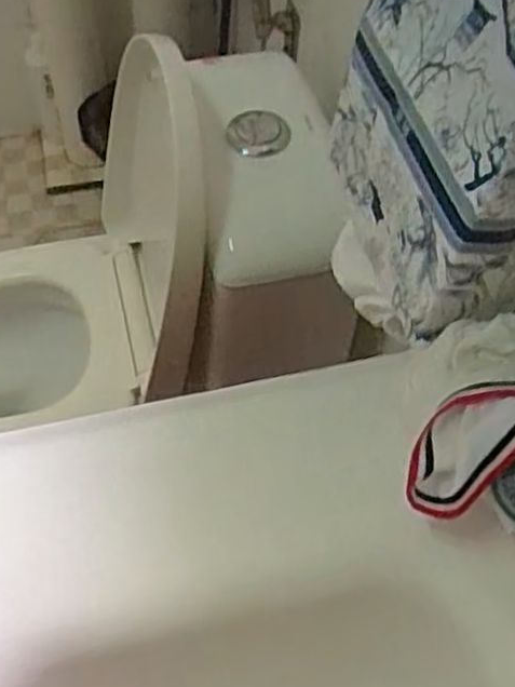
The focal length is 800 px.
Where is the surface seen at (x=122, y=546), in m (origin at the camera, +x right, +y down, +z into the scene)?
(-0.085, 0.127, 0.511)

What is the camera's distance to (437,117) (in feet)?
1.608

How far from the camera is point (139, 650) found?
1.586 ft

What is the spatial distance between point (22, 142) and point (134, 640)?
1.456 metres

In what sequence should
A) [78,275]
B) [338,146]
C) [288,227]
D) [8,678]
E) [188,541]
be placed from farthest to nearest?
[78,275] → [288,227] → [338,146] → [188,541] → [8,678]

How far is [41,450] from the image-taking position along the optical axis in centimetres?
52.1

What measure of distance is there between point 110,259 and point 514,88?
2.585 feet

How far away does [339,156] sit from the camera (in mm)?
643

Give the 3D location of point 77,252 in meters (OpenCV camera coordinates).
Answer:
(-0.260, -0.132, 1.139)

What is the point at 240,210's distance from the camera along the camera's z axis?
83.5 centimetres

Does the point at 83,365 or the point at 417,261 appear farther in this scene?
the point at 83,365

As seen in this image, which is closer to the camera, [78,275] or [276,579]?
[276,579]

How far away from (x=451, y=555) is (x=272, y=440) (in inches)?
5.29

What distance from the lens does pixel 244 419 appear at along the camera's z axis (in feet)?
1.790

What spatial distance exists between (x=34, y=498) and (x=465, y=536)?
272 millimetres

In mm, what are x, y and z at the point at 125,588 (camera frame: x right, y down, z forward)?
(-81, 150, 500)

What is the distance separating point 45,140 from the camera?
1.695m

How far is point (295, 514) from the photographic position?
53.1 cm

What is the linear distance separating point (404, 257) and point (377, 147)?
8.3cm

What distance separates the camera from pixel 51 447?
52.1 centimetres

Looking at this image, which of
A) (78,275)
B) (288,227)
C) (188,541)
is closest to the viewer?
(188,541)

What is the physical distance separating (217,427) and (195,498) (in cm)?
4.9

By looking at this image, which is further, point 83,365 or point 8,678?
point 83,365
